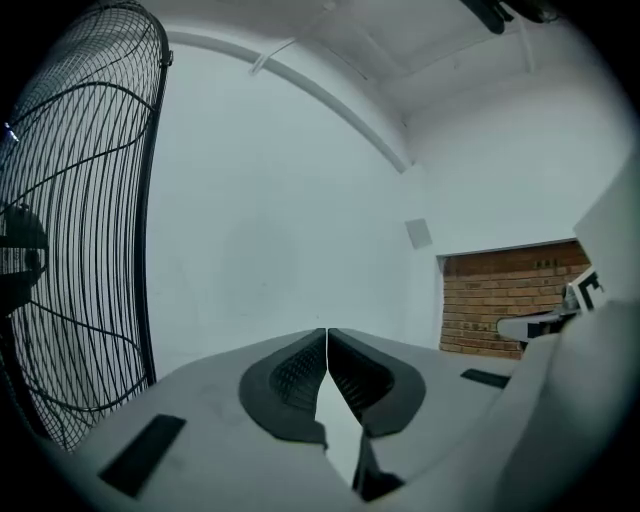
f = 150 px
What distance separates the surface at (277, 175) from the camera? Approximately 449 mm.
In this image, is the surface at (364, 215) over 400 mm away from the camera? yes
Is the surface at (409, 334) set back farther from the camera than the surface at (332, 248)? yes
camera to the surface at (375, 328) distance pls Around 670 mm.
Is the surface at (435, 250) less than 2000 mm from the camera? yes
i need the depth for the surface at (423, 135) The depth is 1069 mm.
